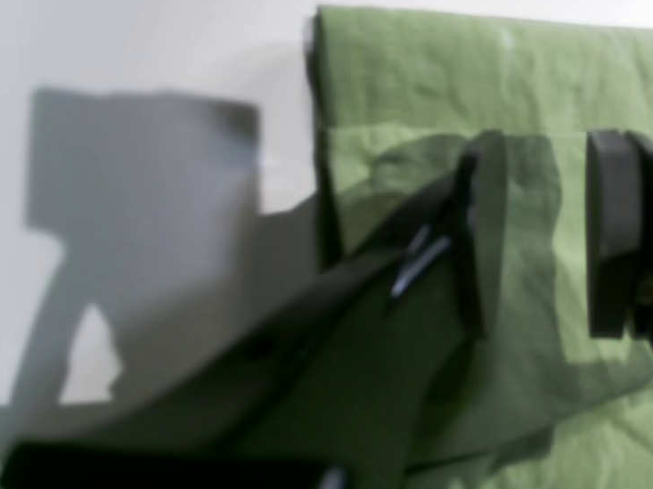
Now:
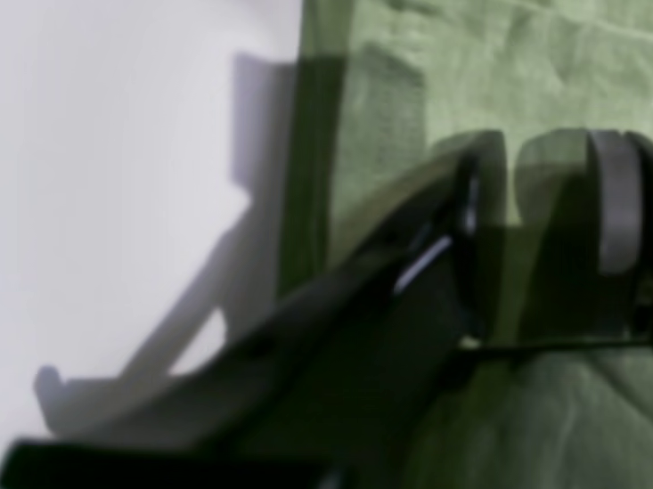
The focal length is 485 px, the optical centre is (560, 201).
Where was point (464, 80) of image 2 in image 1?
[381, 137]
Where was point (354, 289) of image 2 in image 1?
on the gripper
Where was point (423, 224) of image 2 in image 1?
on the gripper
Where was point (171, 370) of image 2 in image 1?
hidden
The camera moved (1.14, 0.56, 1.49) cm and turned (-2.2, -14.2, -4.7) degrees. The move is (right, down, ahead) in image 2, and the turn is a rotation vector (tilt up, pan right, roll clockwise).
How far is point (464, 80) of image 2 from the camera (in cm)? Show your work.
Same point in image 1: (381, 137)
Lens distortion: small
Without the rotation = (381, 137) rotated by (2.2, 14.2, 4.7) degrees = (514, 113)
Shift in x = 514 - 464 = 50 px
Pixels from centre = 514 - 560 = -46 px
Depth = (focal length · move right - pixels from centre · move ahead) / shift = (485 · 1.14 - (-46) · 1.49) / 50 = (552.9 - (-68.54)) / 50 = 621.44 / 50 = 12.4 cm
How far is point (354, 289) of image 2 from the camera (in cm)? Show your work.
Same point in image 1: it moves with the camera, so can't triangulate
Depth ≈ 7.1 cm
